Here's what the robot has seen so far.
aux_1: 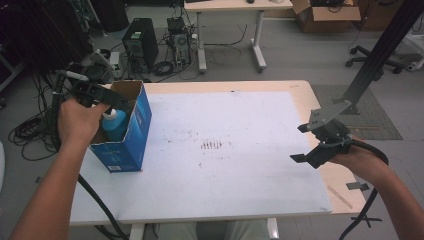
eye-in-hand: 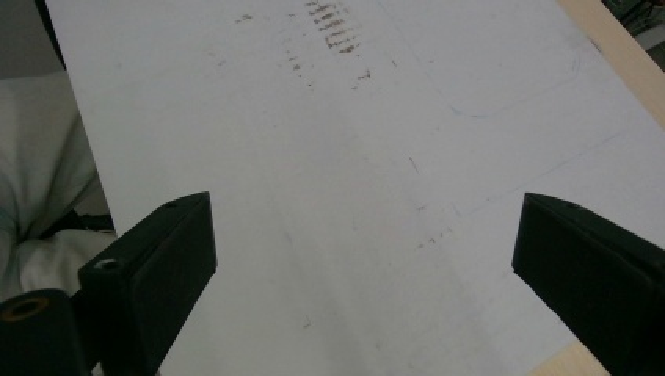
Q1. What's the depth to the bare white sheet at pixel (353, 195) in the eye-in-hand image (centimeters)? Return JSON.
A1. {"value_cm": 28.2}

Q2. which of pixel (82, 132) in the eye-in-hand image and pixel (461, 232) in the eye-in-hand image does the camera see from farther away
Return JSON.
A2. {"value": "pixel (82, 132) in the eye-in-hand image"}

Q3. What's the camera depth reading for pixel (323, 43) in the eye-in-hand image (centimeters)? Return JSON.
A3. {"value_cm": 33.1}

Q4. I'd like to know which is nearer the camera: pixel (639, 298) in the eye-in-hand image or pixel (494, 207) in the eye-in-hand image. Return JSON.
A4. {"value": "pixel (639, 298) in the eye-in-hand image"}

